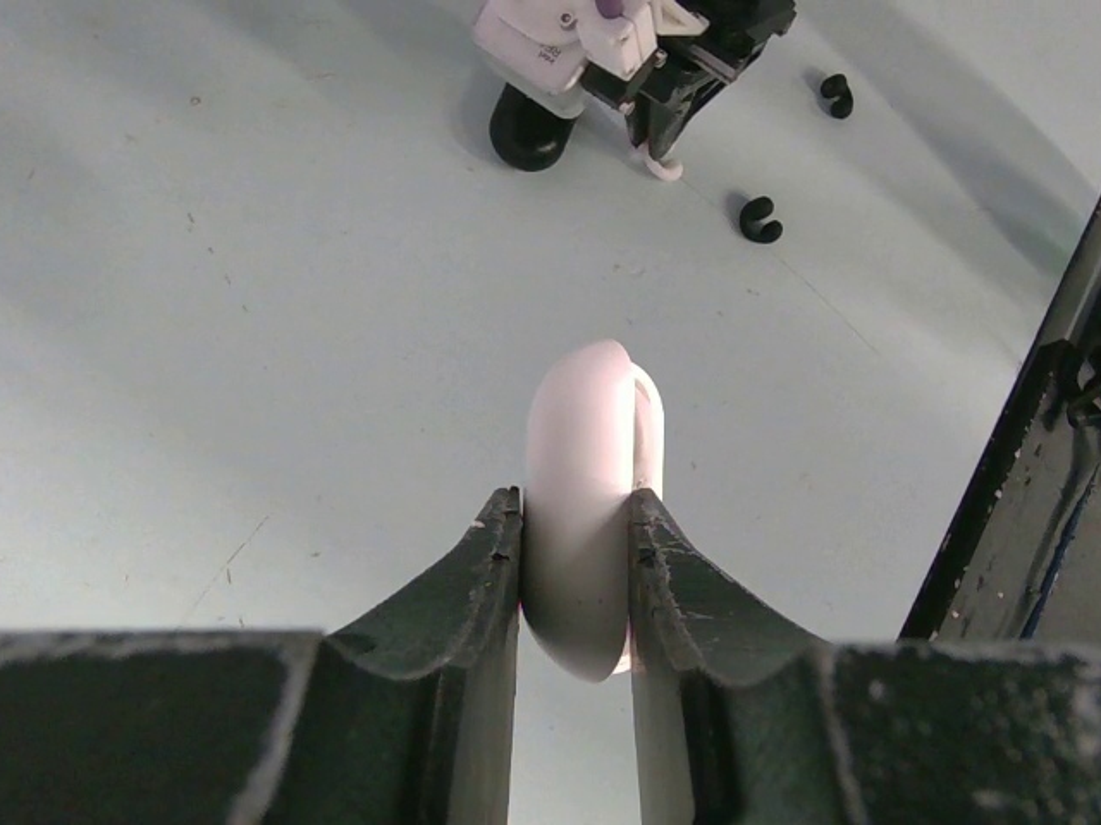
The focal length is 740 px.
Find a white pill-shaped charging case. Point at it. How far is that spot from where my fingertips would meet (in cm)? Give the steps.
Where the fingertips would meet: at (580, 508), depth ~ 14.9 cm
White pill-shaped charging case: at (596, 416), depth ~ 13.7 cm
Ahead = object depth - fingertip depth = 13.7 - 14.9 = -1.2 cm
Right of the fingertips ~ 0.3 cm
Down from the fingertips ~ -1.8 cm
Straight-line distance = sqrt(ahead**2 + right**2 + down**2) = sqrt((-1.2)**2 + 0.3**2 + (-1.8)**2) = 2.2 cm
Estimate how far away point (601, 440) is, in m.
0.14
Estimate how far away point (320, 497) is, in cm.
32.5
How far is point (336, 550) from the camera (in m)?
0.32
